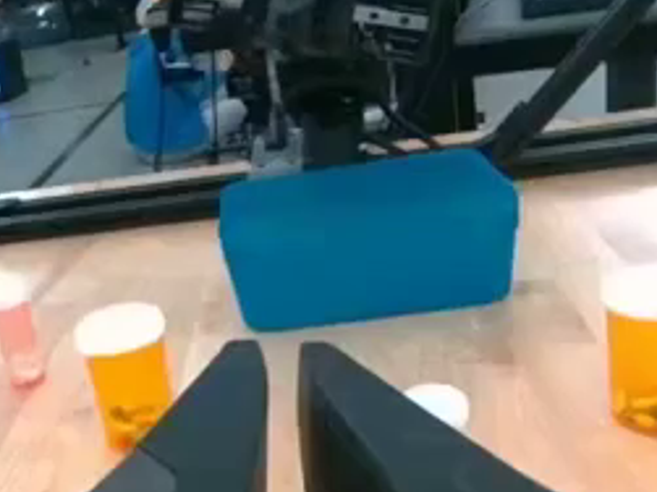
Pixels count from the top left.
Which way should the white cap at x=121, y=328 slide to get farther from the centre of the photo, left or right? left
If you covered the right half of this photo with your hand, would most of the white cap at x=121, y=328 still be visible? yes
